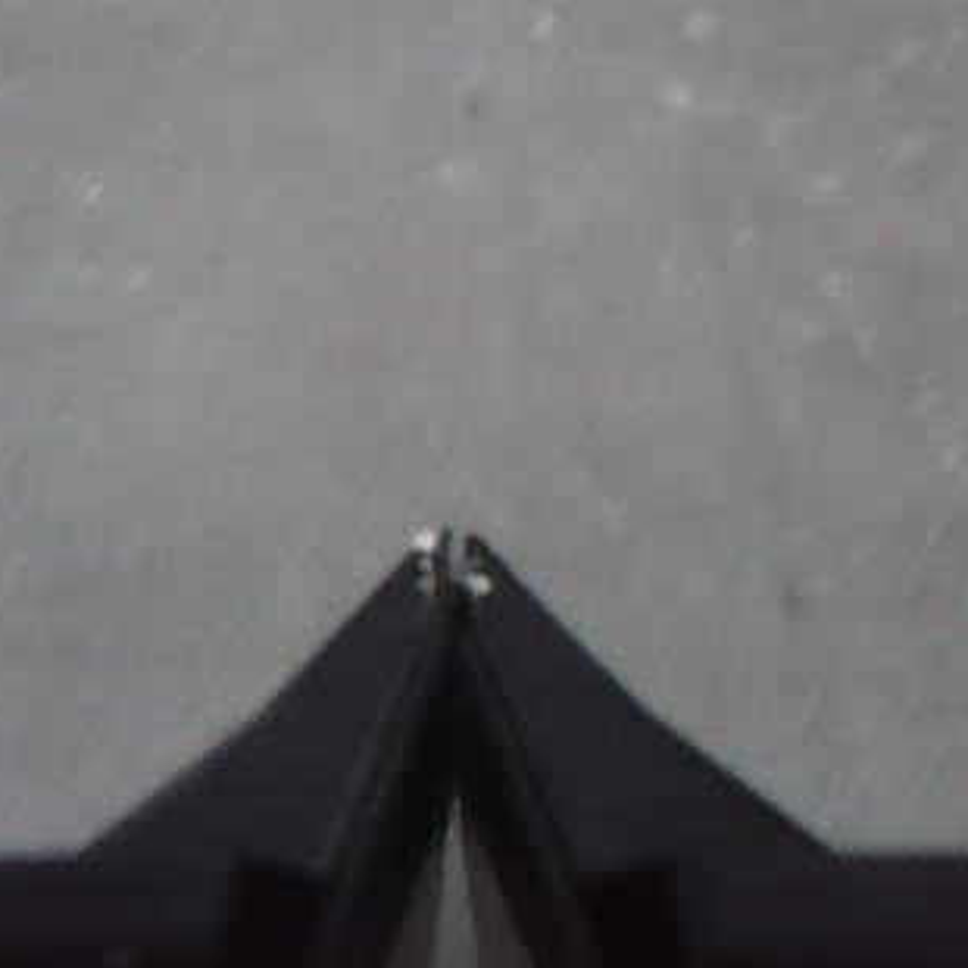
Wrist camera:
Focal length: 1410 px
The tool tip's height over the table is 5 inches.
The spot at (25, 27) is 0 inches above the table.
